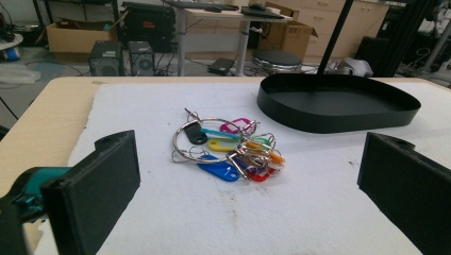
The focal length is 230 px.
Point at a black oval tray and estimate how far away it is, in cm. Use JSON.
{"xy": [340, 100], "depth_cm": 43.6}
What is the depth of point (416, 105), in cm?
40.1
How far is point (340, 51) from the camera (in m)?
2.983
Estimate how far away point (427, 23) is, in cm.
287.2
